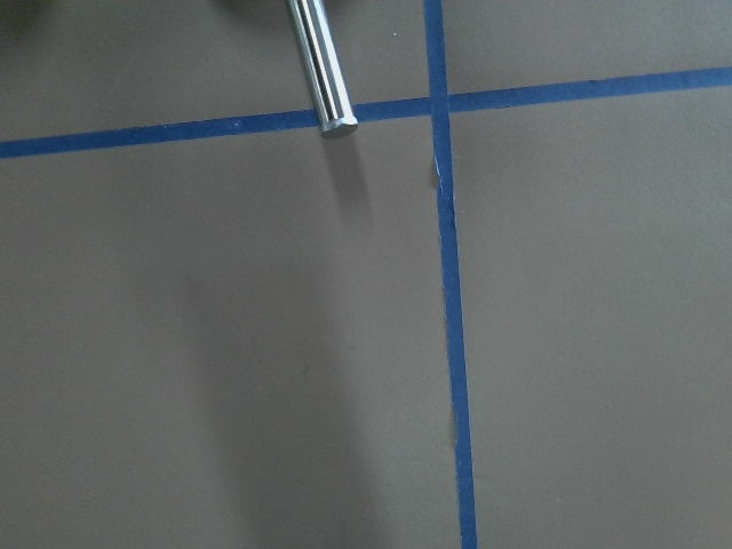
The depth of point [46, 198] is 32.2 centimetres.
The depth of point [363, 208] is 31.3 centimetres.
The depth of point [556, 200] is 30.6 centimetres.
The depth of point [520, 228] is 30.9 centimetres.
